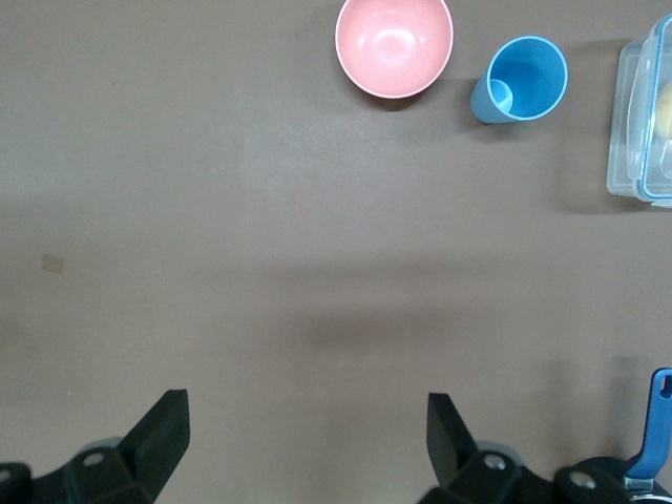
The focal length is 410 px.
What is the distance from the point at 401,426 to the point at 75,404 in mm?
481

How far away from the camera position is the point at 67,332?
57.7 centimetres

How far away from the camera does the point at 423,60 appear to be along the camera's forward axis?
1.621 ft

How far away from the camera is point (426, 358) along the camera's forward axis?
57.1cm

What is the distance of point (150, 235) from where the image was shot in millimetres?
554

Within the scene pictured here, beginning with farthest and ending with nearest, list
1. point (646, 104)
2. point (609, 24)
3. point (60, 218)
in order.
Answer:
1. point (60, 218)
2. point (609, 24)
3. point (646, 104)

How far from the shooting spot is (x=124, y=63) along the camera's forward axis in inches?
20.61

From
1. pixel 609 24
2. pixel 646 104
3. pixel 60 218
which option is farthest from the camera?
pixel 60 218

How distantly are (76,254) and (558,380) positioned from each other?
2.295 ft

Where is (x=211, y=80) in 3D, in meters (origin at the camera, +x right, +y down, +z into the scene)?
(-0.165, -0.225, 0.524)

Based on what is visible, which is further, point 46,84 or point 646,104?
point 46,84

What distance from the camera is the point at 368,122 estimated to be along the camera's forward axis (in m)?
0.53

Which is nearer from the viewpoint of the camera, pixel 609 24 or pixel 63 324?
pixel 609 24

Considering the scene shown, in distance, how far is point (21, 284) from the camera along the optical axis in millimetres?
568

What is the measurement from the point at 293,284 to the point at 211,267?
115 mm

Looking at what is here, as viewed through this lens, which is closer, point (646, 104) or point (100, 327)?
point (646, 104)

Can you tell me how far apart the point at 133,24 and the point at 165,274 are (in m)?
0.33

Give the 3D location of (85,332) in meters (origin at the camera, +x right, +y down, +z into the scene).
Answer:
(-0.362, 0.113, 0.576)

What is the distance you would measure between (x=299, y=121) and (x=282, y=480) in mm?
518

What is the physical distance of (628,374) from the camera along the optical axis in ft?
1.86

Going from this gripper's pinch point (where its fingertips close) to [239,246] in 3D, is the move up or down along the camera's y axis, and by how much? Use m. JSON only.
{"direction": "up", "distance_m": 0.070}

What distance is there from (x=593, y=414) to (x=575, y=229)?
270 millimetres

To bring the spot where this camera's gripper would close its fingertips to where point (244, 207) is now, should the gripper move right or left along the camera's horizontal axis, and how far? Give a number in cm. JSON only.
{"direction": "left", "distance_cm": 11.6}

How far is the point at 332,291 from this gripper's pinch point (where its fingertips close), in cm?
39.6

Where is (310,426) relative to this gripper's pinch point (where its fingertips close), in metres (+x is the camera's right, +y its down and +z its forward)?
(-0.031, 0.192, 0.426)

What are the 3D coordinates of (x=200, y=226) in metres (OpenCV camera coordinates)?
(-0.188, -0.037, 0.551)

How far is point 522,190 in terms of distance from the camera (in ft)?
1.76
